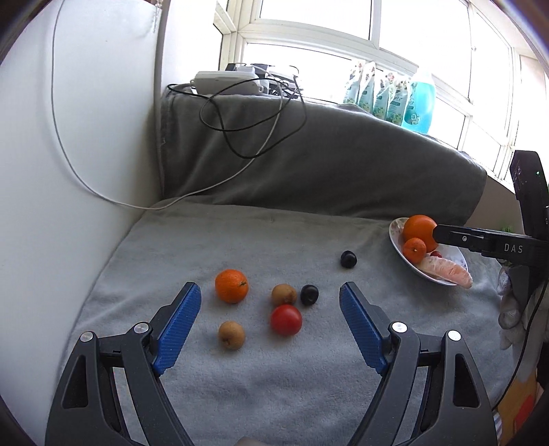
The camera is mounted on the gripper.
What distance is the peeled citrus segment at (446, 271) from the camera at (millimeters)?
Roughly 241 millimeters.
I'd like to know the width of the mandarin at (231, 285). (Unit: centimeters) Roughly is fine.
4 centimeters
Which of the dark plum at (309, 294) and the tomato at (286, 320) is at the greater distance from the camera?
The farther one is the dark plum.
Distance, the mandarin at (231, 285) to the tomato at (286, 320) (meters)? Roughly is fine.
Estimated: 0.06 meters.
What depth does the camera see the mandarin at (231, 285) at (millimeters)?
Depth: 205 millimeters.
